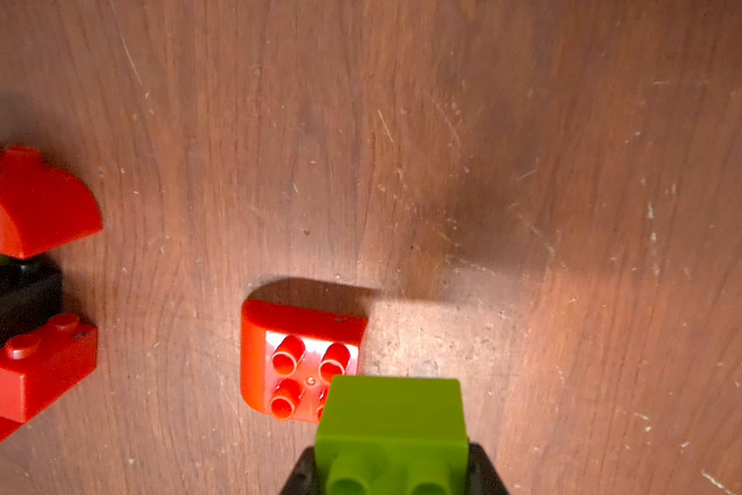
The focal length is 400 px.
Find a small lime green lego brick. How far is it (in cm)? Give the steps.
Location: (389, 435)
Endpoints: (318, 470), (465, 476)
Span in pixels = sqrt((465 - 318)**2 + (476 - 470)**2) = 147 px
True span ~ 3.1 cm
Depth = focal length * true span / span in pixels = 400 * 3.1 / 147 = 8.4 cm
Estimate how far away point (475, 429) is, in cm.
16.2
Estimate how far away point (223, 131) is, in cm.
13.9
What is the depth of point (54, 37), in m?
0.135
